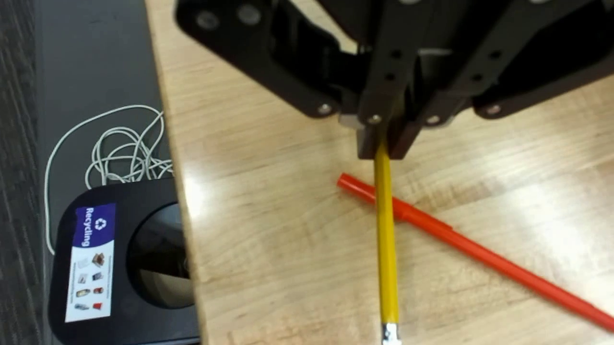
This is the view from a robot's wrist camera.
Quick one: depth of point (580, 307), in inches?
5.9 inches

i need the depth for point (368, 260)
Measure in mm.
161 millimetres

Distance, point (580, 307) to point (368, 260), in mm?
90 millimetres

